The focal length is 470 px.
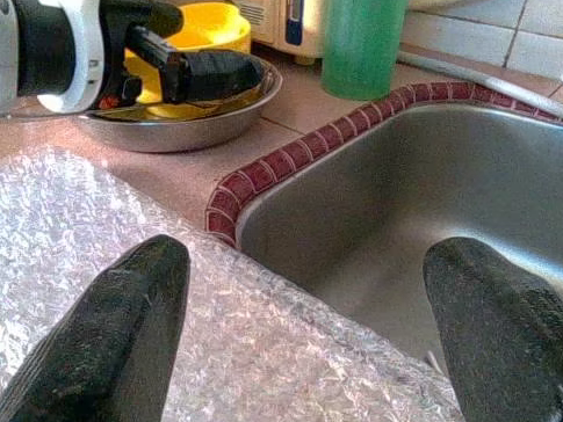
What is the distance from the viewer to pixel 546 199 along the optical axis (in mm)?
412

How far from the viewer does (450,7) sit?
48.6 cm

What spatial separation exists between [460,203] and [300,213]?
8.06 inches

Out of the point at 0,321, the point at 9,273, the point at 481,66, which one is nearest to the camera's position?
the point at 0,321

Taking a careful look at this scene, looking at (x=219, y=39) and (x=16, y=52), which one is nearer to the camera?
(x=16, y=52)

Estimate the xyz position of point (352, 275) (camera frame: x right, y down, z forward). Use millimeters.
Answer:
(62, 57, 414)

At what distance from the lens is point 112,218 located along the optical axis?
20.8 cm

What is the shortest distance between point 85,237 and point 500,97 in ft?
1.22

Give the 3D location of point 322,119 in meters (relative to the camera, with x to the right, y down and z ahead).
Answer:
(0.031, -0.069, 0.358)

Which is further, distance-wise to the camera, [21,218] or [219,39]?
[219,39]

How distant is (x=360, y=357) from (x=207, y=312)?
0.05 m

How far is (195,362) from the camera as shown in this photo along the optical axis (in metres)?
0.14

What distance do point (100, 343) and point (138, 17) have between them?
0.735 feet

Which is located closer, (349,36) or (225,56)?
(225,56)

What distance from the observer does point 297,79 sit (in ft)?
1.36

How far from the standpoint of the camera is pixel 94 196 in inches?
8.69

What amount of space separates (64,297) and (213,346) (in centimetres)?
6.1

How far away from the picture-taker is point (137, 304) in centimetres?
7.1

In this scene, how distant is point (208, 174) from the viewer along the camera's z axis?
280mm

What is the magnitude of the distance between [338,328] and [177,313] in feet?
0.26

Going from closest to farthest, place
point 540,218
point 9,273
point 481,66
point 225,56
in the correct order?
point 9,273, point 225,56, point 540,218, point 481,66

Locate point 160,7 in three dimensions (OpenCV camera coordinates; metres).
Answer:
(-0.068, -0.115, 0.263)

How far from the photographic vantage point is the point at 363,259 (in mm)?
429
